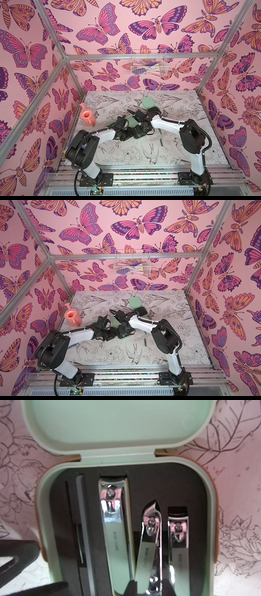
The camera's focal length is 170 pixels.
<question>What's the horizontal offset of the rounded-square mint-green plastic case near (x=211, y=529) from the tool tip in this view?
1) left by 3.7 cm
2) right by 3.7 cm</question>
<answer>2)</answer>
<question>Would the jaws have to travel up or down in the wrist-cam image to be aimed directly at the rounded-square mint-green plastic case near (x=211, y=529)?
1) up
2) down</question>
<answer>1)</answer>
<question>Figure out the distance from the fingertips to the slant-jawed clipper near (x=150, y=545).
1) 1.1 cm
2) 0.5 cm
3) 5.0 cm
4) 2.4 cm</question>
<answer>4)</answer>
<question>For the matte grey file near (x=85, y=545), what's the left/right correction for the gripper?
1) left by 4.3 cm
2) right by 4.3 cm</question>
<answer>1)</answer>
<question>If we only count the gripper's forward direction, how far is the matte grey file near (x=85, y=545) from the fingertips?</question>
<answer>2.4 cm.</answer>
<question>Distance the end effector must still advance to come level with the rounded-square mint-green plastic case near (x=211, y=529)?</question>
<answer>1.9 cm.</answer>
